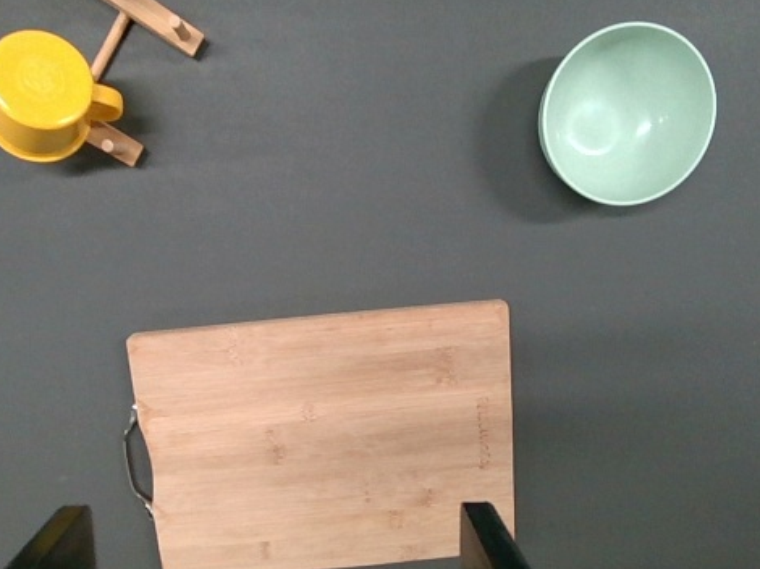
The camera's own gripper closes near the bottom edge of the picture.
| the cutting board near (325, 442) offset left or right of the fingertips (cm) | 1.6 right |
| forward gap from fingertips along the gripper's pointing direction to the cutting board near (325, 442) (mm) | 386 |
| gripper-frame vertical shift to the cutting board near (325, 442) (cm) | 9.1 down |
